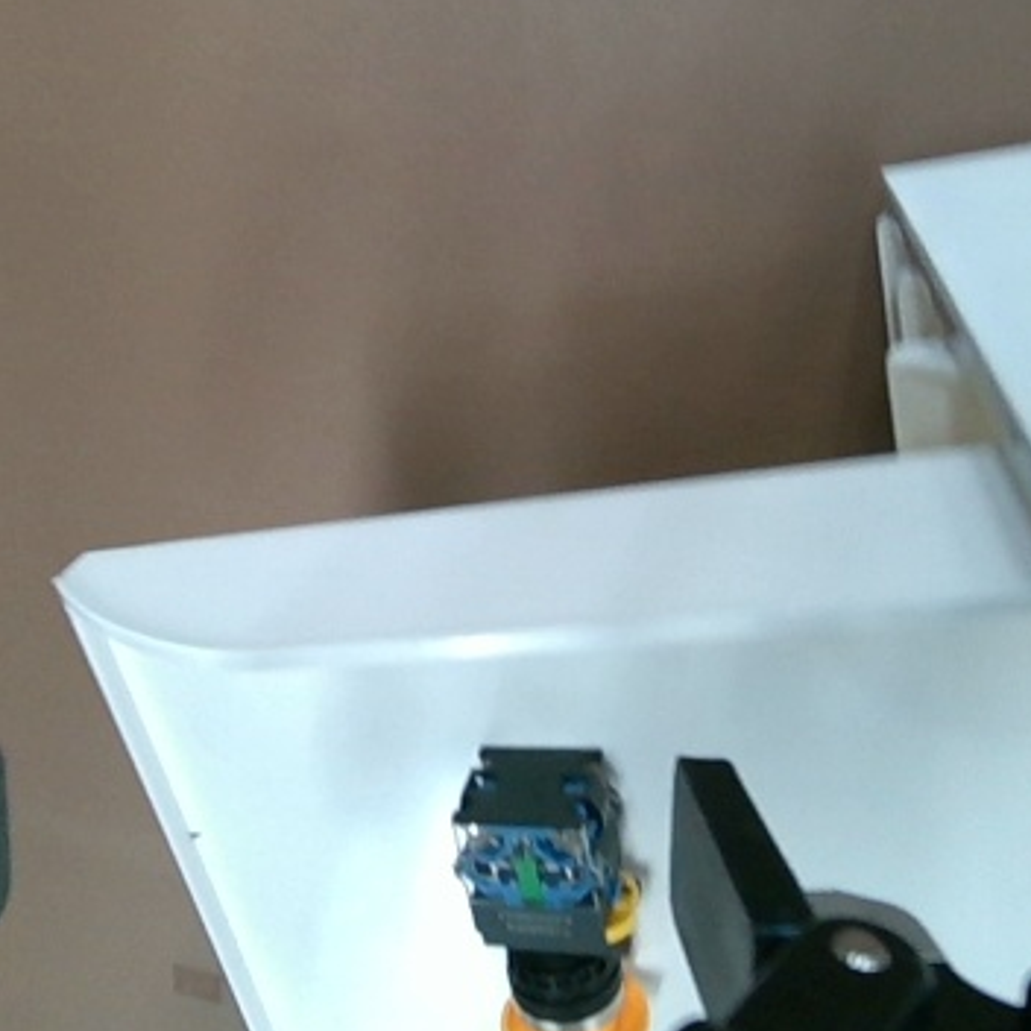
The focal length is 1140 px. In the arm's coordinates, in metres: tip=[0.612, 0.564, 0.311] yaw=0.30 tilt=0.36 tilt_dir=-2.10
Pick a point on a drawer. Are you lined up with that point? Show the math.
Drawer: at (798, 613)
Going straight down, the gripper lands at: (598, 247)
Error right in the picture: about 0.064 m
Error up in the picture: about 0.003 m
Picture right, in the arm's axes = (cos(yaw), sin(yaw)) = (cos(0.30), sin(0.30)) = (0.955, 0.296)
Picture up, in the arm's axes = (-sin(yaw), cos(yaw)) = (-0.296, 0.955)
Move = error right * picture right + error up * picture up = 0.064 * (0.955, 0.296) + 0.003 * (-0.296, 0.955) = (0.060, 0.022) m
Target = tip + move = (0.612, 0.564) + (0.060, 0.022) = (0.672, 0.586) m
Distance to move = sqrt(0.060^2 + 0.022^2) = 0.064 m
Lined up (within 0.02 m)? 0.064 >= 0.02, so no
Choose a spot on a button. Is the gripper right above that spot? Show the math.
Button: at (540, 862)
Going straight down, the gripper lands at: (598, 247)
Error right in the picture: about 0.016 m (measured in the arm's xy plane; from this camera angle, the point appears left of the landing spot)
Error up in the picture: about -0.094 m
Picture right, in the arm's axes = (cos(yaw), sin(yaw)) = (cos(0.30), sin(0.30)) = (0.955, 0.296)
Picture up, in the arm's axes = (-sin(yaw), cos(yaw)) = (-0.296, 0.955)
Move = error right * picture right + error up * picture up = 0.016 * (0.955, 0.296) + (-0.094) * (-0.296, 0.955) = (0.043, -0.085) m
Target = tip + move = (0.612, 0.564) + (0.043, -0.085) = (0.655, 0.479) m
Distance to move = sqrt(0.043^2 + (-0.085)^2) = 0.095 m
Lined up (within 0.02 m)? 0.095 >= 0.02, so no
